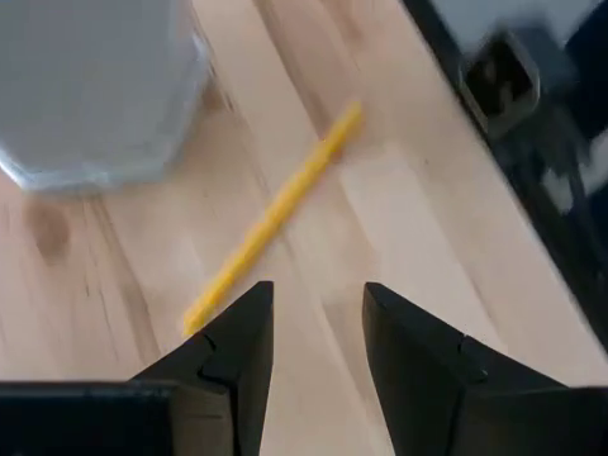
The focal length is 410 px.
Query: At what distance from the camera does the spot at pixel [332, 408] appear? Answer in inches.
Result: 8.0 inches
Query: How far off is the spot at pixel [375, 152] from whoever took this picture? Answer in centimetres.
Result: 24.6 centimetres
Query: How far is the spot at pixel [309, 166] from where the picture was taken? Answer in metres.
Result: 0.235 metres
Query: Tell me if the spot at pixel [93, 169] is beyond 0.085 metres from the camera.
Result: Yes
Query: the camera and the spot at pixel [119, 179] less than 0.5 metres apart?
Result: Yes
